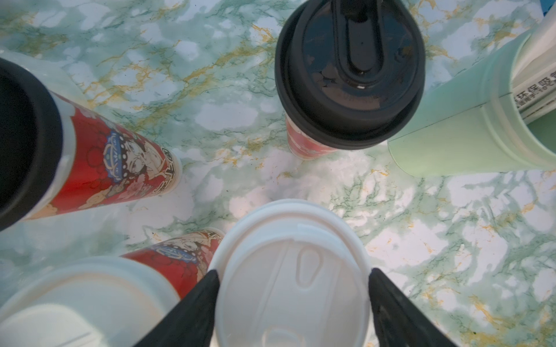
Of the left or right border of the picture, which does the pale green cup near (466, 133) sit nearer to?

right

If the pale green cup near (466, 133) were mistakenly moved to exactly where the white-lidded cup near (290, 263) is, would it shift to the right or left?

left

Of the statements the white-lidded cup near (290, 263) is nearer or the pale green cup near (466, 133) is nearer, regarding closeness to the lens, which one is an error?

the pale green cup is nearer

